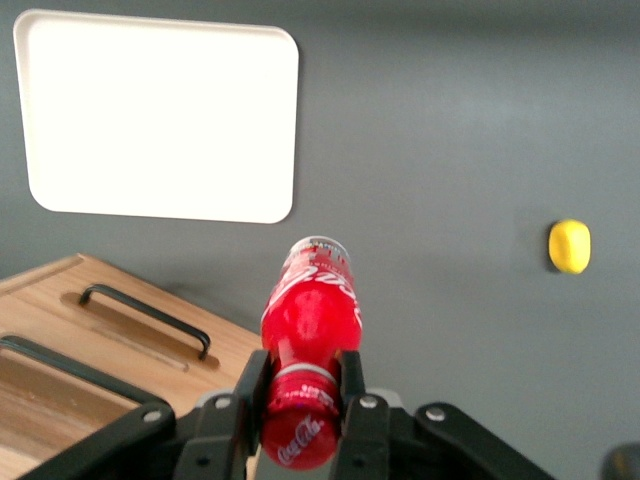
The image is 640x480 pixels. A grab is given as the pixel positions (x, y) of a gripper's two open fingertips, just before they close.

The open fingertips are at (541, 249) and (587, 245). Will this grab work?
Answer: Yes

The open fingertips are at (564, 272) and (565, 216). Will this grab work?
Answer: Yes

